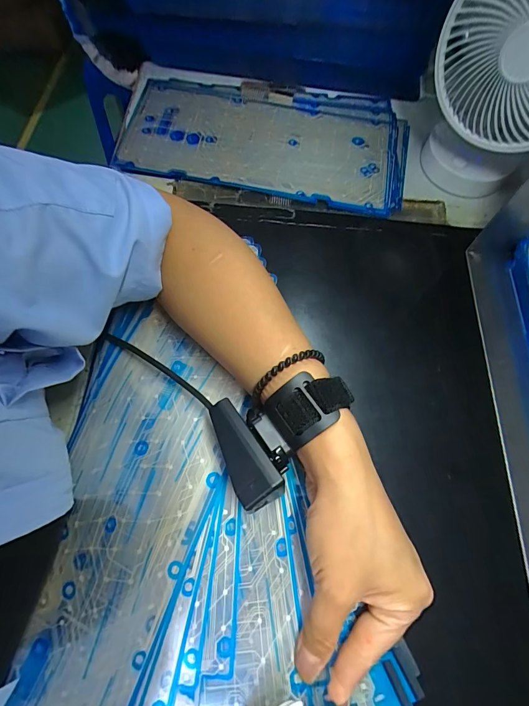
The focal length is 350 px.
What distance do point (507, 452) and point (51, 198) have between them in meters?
0.367

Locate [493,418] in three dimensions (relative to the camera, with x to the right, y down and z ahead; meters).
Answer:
(0.196, 0.056, 0.298)

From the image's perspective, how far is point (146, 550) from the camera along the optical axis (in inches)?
9.25

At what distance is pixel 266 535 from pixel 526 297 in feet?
1.040

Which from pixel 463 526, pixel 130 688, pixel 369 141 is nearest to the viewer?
pixel 130 688

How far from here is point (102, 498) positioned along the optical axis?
0.830 feet

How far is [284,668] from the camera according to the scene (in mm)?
202

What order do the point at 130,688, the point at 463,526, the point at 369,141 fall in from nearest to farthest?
1. the point at 130,688
2. the point at 463,526
3. the point at 369,141

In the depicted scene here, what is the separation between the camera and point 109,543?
242 millimetres

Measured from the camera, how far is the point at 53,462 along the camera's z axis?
0.228m

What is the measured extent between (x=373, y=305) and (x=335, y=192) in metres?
0.136

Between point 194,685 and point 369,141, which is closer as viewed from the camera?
point 194,685

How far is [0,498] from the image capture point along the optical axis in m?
0.189

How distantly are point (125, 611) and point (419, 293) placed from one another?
35.0 centimetres

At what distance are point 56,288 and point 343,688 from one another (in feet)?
0.878

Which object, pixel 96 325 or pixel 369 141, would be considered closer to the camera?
pixel 96 325

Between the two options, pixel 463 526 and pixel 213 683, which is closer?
pixel 213 683

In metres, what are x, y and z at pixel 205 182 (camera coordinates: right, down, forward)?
(-0.064, -0.184, 0.376)

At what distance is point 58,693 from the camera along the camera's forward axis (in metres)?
0.218

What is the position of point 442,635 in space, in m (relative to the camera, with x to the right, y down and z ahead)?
(0.128, 0.204, 0.252)

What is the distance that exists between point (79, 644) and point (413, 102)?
2.077 ft

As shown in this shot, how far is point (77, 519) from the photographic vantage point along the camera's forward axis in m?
0.252

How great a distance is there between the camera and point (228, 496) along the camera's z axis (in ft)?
0.804
